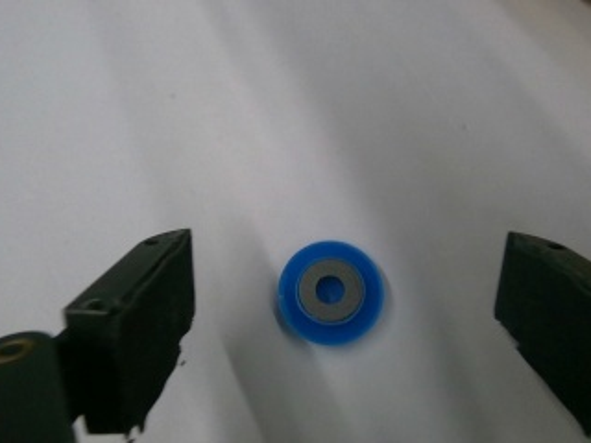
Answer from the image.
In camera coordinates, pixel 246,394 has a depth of 11.0 cm.
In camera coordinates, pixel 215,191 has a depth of 13.3 cm.
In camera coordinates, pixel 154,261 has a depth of 7.6 cm.
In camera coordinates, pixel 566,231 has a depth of 12.0 cm.
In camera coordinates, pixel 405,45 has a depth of 15.1 cm.
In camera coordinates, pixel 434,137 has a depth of 13.5 cm.
